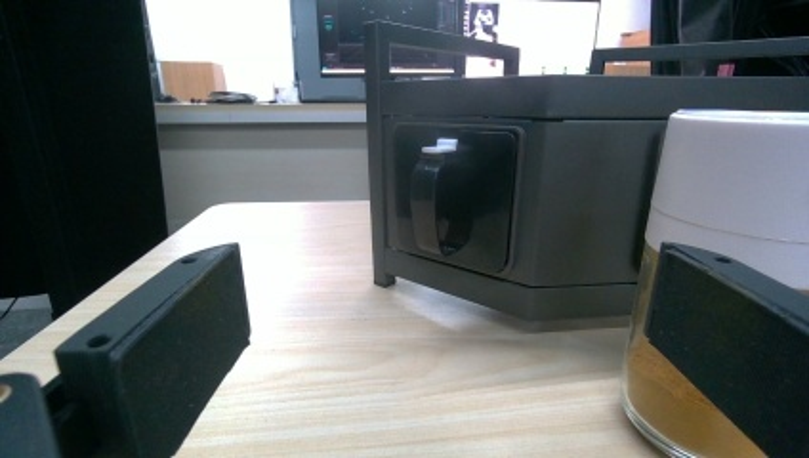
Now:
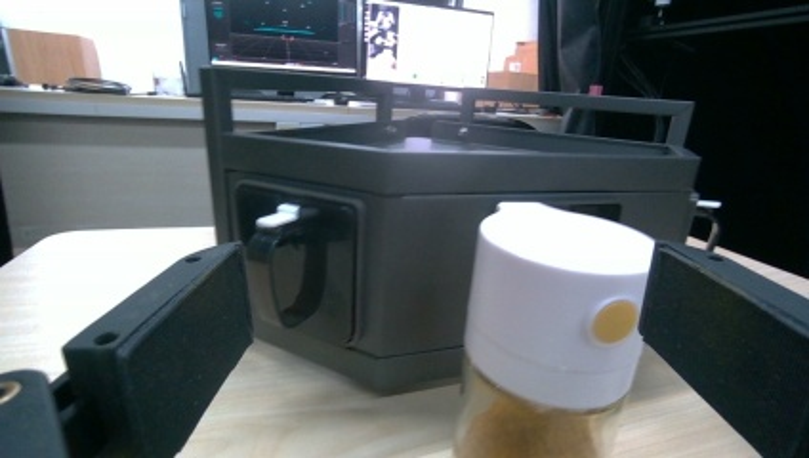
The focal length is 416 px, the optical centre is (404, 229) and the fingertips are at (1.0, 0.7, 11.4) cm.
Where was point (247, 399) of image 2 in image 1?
[401, 326]
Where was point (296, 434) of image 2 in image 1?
[451, 354]
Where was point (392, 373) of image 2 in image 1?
[543, 304]
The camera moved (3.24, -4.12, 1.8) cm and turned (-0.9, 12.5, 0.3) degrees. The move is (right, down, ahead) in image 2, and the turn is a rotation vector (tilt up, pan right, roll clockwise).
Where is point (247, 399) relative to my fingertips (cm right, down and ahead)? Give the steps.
In image 1: (401, 326)
Lens distortion: small
Corrected for the turn = (401, 326) rotated by (0.9, -12.5, -0.3) degrees = (309, 322)
Parallax in y = 322 − 399 = -77 px
Pixels from centre = 322 − 229 = 93 px
Depth = (focal length × move down − pixels from centre × move ahead) / parallax = (416 × (-4.12) − 93 × 1.8) / (-77) = (-1713.92 − 167.4) / (-77) = -1881.32 / (-77) = 24.4 cm
Right of the camera = (x − centre x) × depth / focal length = (247 − 404) × 24.4 / 416 = -9.2 cm
Down from the camera = (y − centre y) × depth / focal length = (399 − 229) × 24.4 / 416 = 10.0 cm
From the fingertips = (right, down, depth) − fingertips = (-9.2, 10.0, 24.4) − (1.0, 0.7, 11.4) = (-10.2, 9.3, 13.0) cm
Between the fingers? no
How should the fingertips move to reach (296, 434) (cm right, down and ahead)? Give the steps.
In image 1: (451, 354)
Lens distortion: small
Corrected for the turn = (451, 354) rotated by (0.9, -12.5, -0.3) degrees = (361, 347)
Parallax in y = 347 − 434 = -87 px
Pixels from centre = 347 − 229 = 118 px
Depth = (focal length × move down − pixels from centre × move ahead) / parallax = (416 × (-4.12) − 118 × 1.8) / (-87) = (-1713.92 − 212.4) / (-87) = -1926.32 / (-87) = 22.1 cm
Right of the camera = (x − centre x) × depth / focal length = (296 − 404) × 22.1 / 416 = -5.7 cm
Down from the camera = (y − centre y) × depth / focal length = (434 − 229) × 22.1 / 416 = 10.9 cm
From the fingertips = (right, down, depth) − fingertips = (-5.7, 10.9, 22.1) − (1.0, 0.7, 11.4) = (-6.7, 10.2, 10.7) cm
Between the fingers? no
